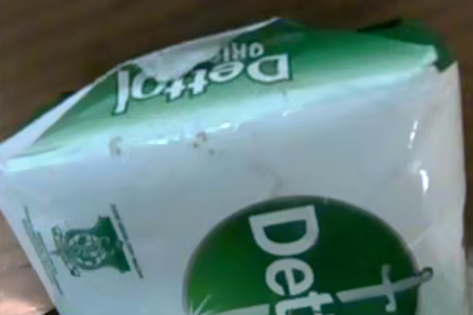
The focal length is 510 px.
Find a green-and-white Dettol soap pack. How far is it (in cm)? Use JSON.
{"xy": [229, 191], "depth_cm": 5.3}
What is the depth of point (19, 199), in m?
0.055
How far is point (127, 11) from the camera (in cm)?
7.5
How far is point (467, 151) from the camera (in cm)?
8.4
